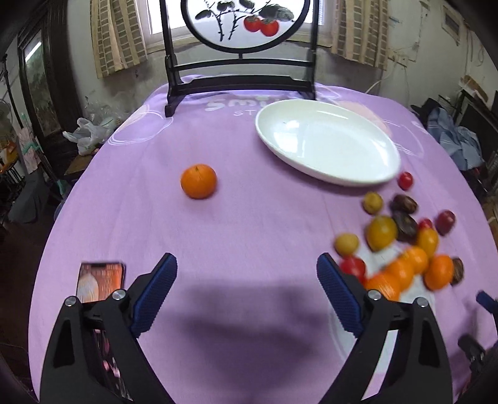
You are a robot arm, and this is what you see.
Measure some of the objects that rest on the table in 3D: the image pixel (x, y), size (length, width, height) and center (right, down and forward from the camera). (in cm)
1. orange fruit: [198, 181], [4.2, 3.2, 2.8], [-5.9, -2.2, 22.4] cm

